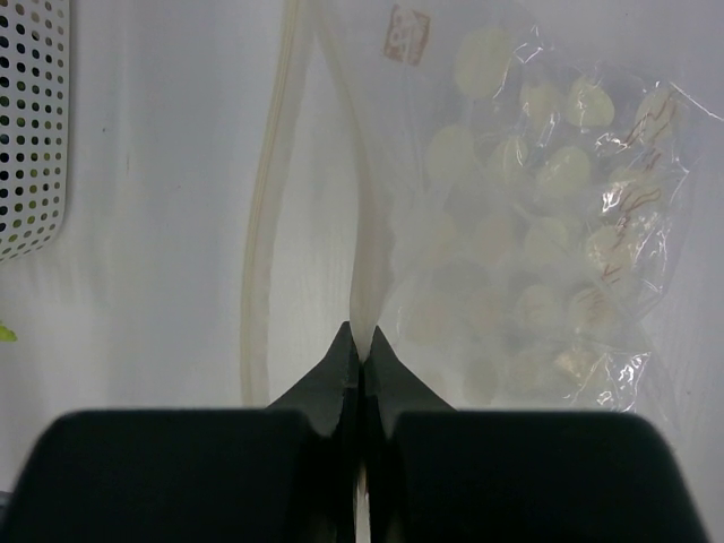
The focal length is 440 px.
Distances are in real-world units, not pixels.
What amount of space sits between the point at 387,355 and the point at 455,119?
0.733ft

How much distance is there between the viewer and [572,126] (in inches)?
10.90

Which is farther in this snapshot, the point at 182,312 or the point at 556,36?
the point at 182,312

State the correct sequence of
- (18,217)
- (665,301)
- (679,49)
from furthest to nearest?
1. (18,217)
2. (665,301)
3. (679,49)

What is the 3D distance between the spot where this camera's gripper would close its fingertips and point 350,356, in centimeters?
3.9

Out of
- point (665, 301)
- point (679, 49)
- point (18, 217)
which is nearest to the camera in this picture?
point (679, 49)

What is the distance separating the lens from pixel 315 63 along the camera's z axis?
30.0 centimetres

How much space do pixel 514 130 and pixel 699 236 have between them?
5.21 inches

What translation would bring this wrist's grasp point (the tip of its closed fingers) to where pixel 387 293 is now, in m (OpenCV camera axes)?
(0.017, -0.007, 0.170)

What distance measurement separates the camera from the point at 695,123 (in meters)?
0.262

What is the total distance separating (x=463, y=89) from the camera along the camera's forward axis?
286 mm

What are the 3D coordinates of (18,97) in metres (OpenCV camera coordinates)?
(-0.227, -0.116, 0.286)

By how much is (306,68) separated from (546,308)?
0.759ft

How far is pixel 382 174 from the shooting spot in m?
0.305

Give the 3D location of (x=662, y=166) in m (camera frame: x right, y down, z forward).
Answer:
(0.183, -0.068, 0.271)

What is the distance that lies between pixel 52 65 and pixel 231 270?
190 mm

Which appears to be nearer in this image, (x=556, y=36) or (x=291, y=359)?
(x=556, y=36)

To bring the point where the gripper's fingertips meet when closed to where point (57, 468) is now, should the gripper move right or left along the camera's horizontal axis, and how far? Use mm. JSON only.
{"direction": "left", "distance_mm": 21}

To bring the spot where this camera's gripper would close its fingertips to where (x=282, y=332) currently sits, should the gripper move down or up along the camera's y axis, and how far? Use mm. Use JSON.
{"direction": "down", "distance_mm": 23}

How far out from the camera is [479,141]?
0.950ft

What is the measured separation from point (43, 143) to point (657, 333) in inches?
17.42

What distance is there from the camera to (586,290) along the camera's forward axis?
0.955 feet

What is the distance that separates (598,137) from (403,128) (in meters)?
0.124

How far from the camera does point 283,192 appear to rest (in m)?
0.320

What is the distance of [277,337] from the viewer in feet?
1.121

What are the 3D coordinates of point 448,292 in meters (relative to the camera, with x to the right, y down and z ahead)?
(0.057, 0.011, 0.310)

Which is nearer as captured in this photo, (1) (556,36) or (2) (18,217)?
(1) (556,36)
